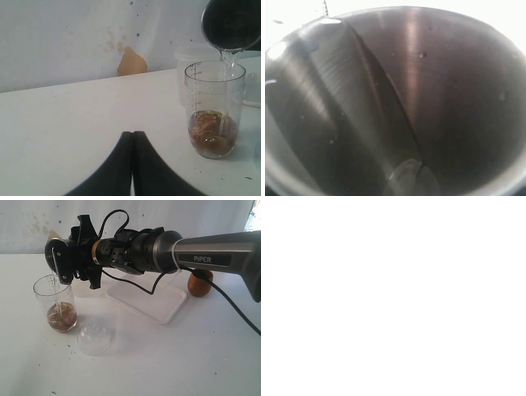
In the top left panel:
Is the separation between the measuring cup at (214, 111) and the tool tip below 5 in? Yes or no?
No
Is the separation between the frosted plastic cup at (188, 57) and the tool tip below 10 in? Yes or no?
No
